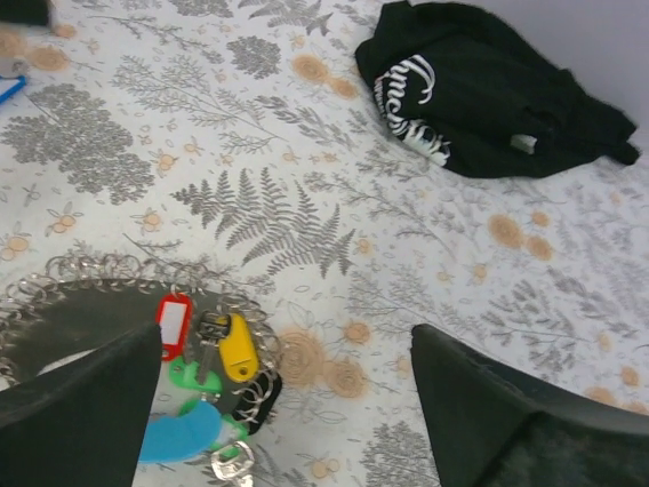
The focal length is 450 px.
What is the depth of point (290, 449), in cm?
30.1
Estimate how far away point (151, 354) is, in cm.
13.8
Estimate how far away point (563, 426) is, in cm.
6.9
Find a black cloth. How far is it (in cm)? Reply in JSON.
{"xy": [467, 94], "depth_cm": 42.7}
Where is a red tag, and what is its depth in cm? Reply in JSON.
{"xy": [175, 308], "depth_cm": 31.0}
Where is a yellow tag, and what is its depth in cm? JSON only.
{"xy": [239, 357], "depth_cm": 30.2}
